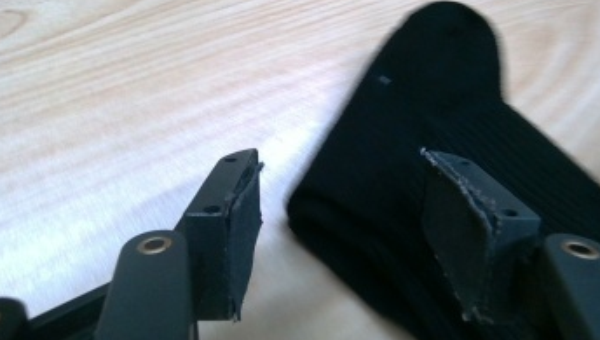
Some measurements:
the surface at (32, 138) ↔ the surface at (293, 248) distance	92 millimetres.
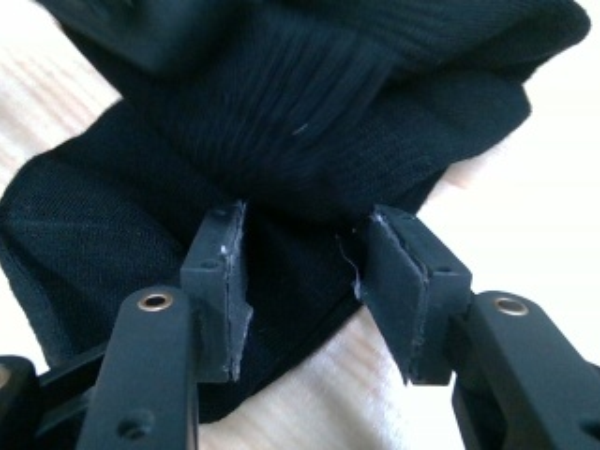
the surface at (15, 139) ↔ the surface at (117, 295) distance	79 millimetres.
